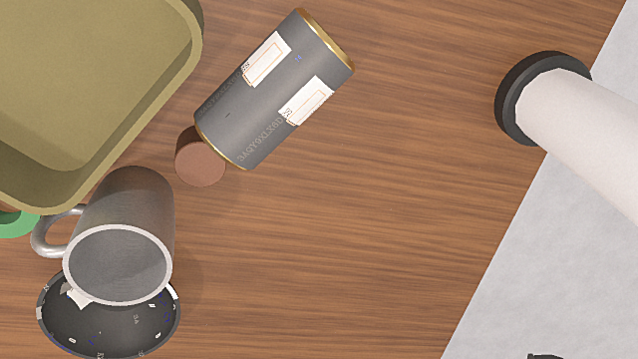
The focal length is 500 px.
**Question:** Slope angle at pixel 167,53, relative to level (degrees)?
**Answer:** 0

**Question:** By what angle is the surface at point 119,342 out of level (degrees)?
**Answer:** 57

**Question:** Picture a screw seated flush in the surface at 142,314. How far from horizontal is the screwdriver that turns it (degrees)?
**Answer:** 47

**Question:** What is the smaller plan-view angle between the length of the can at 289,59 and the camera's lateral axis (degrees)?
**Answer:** 43

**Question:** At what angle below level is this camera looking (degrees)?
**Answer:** 59

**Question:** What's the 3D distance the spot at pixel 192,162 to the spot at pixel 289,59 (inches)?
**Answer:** 5

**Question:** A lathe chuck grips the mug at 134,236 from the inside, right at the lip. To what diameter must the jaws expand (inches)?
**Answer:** 3

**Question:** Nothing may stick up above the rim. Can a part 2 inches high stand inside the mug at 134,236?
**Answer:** Yes.

